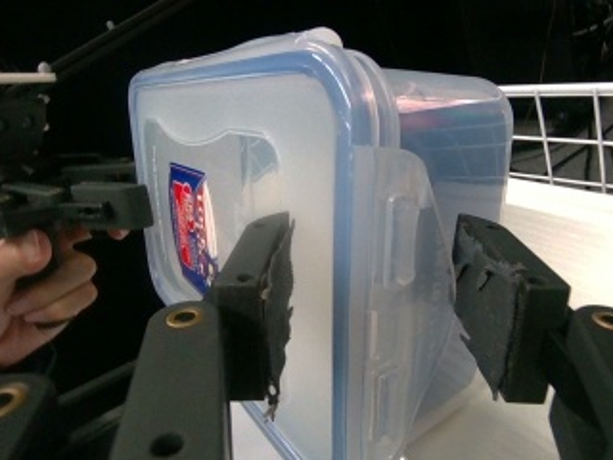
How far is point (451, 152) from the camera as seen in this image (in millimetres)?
110

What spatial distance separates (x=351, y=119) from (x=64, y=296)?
0.276m

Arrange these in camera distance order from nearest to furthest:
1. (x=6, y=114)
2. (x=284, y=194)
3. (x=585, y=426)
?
(x=585, y=426)
(x=284, y=194)
(x=6, y=114)

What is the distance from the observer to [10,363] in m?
0.294

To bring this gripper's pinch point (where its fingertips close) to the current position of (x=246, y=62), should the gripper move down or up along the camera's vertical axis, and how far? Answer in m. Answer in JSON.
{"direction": "up", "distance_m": 0.056}

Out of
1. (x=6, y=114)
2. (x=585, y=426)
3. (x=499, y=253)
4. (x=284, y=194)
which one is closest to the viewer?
(x=585, y=426)

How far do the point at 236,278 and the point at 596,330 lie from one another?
5.8 centimetres

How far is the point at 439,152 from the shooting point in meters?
0.106

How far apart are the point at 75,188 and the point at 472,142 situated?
0.655 ft

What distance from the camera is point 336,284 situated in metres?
0.093

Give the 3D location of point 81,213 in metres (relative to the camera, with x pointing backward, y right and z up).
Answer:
(-0.227, -0.119, 0.009)

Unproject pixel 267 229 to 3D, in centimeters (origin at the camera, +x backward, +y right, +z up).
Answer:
(-9.4, -0.9, 0.0)

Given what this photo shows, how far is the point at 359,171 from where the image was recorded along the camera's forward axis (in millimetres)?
84

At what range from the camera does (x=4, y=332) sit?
28.3 centimetres

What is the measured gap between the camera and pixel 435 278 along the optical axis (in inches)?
4.11

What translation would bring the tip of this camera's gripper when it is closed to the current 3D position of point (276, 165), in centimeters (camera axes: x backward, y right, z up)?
(-0.7, -2.4, 2.5)

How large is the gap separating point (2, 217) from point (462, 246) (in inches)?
8.83

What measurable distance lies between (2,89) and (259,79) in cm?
21.9

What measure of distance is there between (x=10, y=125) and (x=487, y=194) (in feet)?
0.872

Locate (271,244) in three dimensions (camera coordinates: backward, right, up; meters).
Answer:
(-0.085, -0.007, -0.003)

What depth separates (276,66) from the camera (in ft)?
0.337

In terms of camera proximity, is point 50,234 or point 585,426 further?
point 50,234

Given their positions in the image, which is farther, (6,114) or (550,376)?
(6,114)

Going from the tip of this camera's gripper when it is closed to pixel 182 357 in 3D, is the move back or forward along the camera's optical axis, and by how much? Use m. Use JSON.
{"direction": "back", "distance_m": 0.054}

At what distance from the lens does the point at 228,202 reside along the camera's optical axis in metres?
0.175

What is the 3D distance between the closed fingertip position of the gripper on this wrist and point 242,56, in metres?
0.070

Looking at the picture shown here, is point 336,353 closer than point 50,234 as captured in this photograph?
Yes
